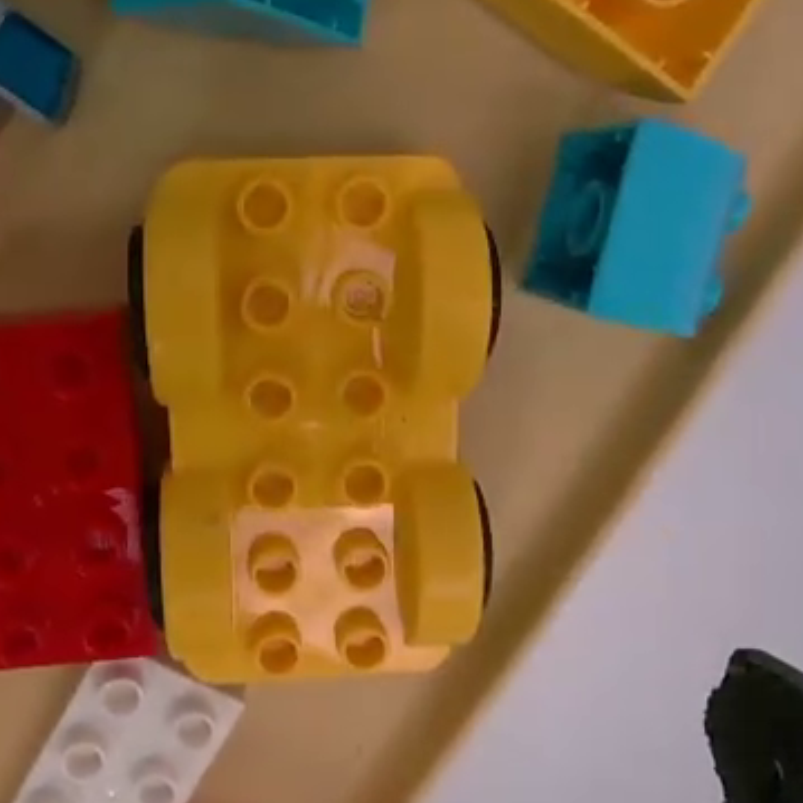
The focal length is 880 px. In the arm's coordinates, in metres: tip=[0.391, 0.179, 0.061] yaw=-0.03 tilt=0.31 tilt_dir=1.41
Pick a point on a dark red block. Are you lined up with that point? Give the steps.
Dark red block: pixel (41, 486)
Where the gripper would land: (276, 524)
Gap right in the image: about -0.041 m
Gap up in the image: about 0.007 m
Image right, in the arm's axes = (cos(yaw), sin(yaw)) = (cos(-0.03), sin(-0.03)) = (1.000, -0.030)
Image up, in the arm's axes = (-sin(yaw), cos(yaw)) = (0.030, 1.000)
Move = gap right * image right + gap up * image up = -0.041 * (1.000, -0.030) + 0.007 * (0.030, 1.000) = (-0.041, 0.008) m
New position = tip + move = (0.391, 0.179) + (-0.041, 0.008) = (0.350, 0.187) m
Length of the move = sqrt((-0.041)^2 + 0.008^2) = 0.042 m
Lined up (within 0.02 m)? 0.042 >= 0.02, so no
